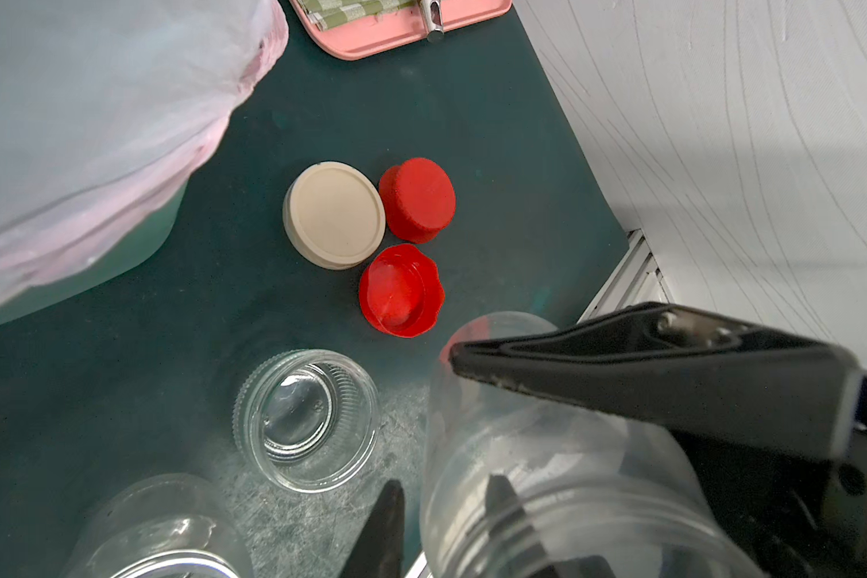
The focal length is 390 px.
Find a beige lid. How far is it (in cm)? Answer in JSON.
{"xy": [335, 215], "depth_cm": 30.3}
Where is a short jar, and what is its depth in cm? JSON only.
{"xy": [308, 419], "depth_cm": 28.5}
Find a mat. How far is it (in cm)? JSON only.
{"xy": [107, 373], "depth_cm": 22.6}
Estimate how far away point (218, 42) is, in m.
0.076
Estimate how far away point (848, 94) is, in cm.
40.8
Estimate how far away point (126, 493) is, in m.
0.223
